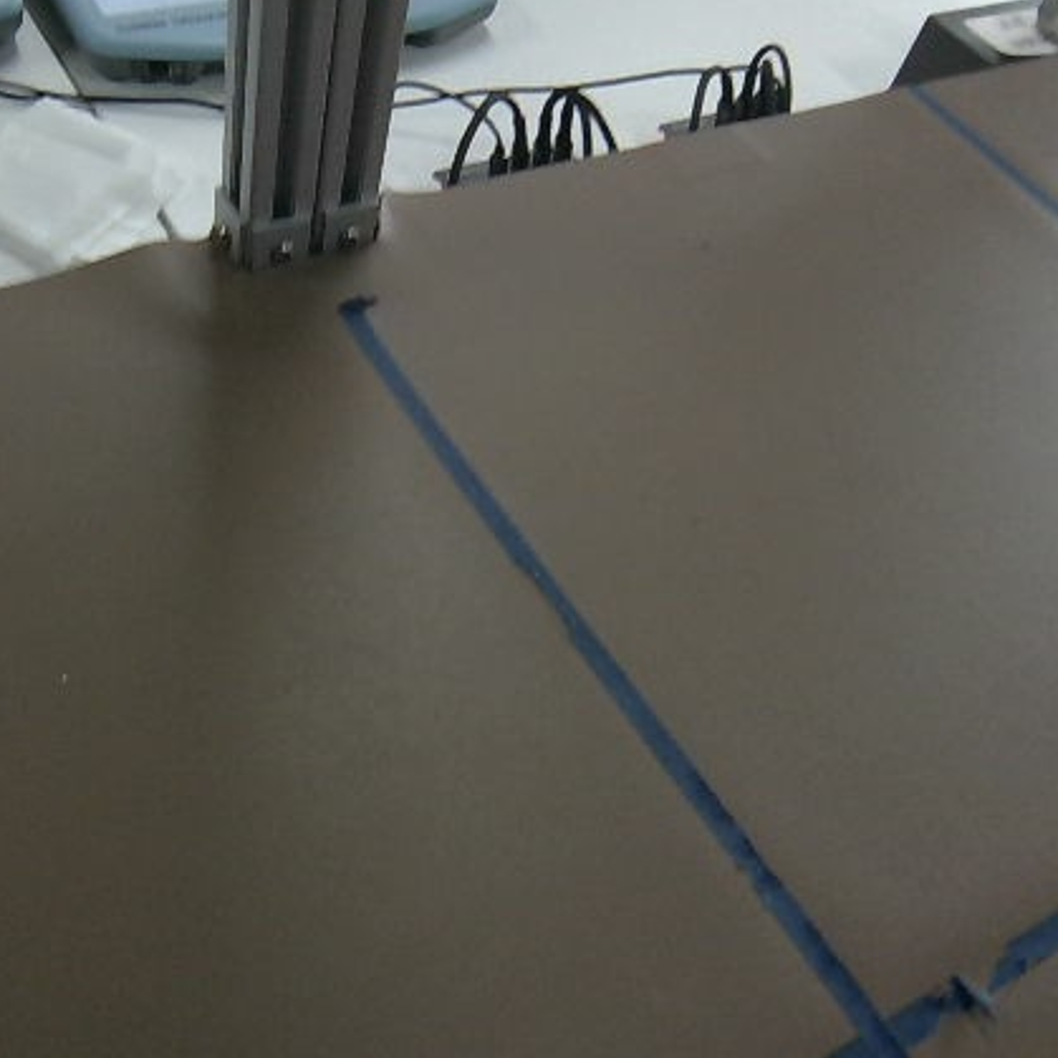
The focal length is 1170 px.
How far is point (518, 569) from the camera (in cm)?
43.4
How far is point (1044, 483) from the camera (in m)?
0.500
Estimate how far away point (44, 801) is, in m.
0.358
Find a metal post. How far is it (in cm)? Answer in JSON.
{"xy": [314, 51], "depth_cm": 42.9}
